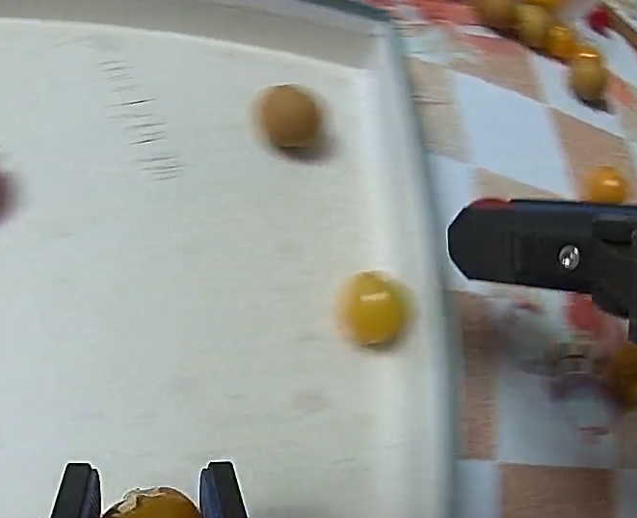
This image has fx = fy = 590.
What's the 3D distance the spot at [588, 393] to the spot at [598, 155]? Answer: Estimated: 5.7 inches.
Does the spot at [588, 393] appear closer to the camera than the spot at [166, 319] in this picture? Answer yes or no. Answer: No
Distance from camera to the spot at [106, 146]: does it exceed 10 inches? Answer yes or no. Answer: No
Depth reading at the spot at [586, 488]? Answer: About 8.3 inches.
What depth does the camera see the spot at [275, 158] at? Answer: I'd say 8.8 inches.
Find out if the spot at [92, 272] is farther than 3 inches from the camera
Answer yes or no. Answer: Yes
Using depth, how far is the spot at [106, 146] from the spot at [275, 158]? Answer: Looks like 2.5 inches.
